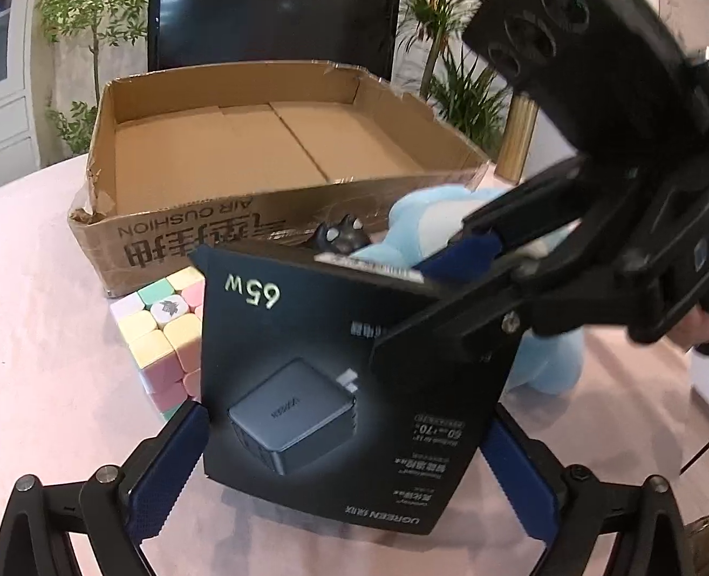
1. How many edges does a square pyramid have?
Eight edges
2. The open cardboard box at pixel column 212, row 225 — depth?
I'd estimate 21.1 cm.
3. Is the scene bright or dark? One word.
Bright
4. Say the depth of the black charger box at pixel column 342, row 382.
Depth: 9.8 cm.
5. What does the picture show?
A black gripper holds a dark printed box above a pale pink table with other objects and an open cardboard box behind it.
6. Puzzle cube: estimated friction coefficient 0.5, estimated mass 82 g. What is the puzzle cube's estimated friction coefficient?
The puzzle cube's estimated friction coefficient is 0.5.
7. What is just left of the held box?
It is a pastel-coloured puzzle cube.
